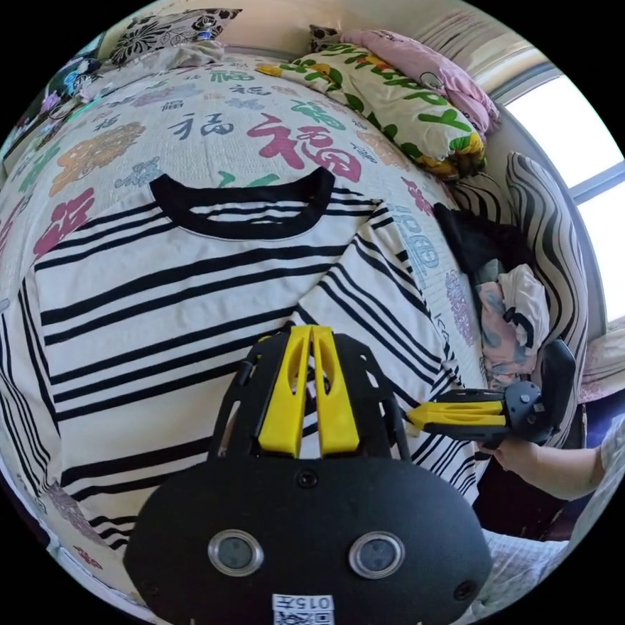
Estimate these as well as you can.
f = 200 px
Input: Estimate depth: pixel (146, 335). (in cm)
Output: Looks like 13.9 centimetres.
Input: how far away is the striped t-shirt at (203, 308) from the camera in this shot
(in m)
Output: Roughly 0.166 metres.
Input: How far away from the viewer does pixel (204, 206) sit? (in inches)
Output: 7.5 inches, roughly.
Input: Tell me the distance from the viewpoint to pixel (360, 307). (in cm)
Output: About 23.5 centimetres.
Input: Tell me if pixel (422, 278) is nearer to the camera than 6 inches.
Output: no
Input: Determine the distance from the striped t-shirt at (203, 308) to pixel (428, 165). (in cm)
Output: Close to 83.5 centimetres.
